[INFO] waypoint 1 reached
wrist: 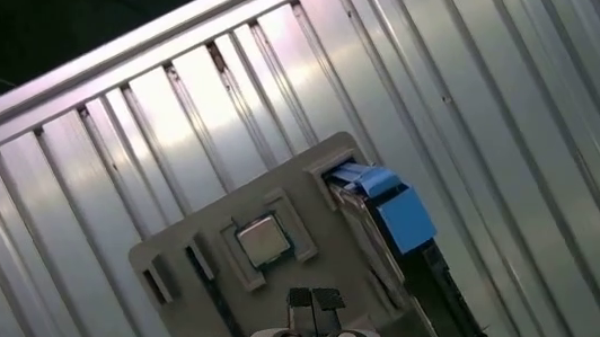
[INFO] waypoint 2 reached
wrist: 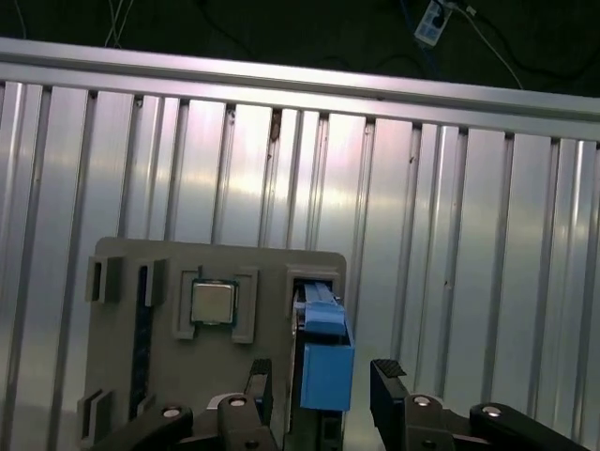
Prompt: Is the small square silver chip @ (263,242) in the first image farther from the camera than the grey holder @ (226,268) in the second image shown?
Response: yep

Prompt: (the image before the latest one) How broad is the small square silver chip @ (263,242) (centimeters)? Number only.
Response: 3.4

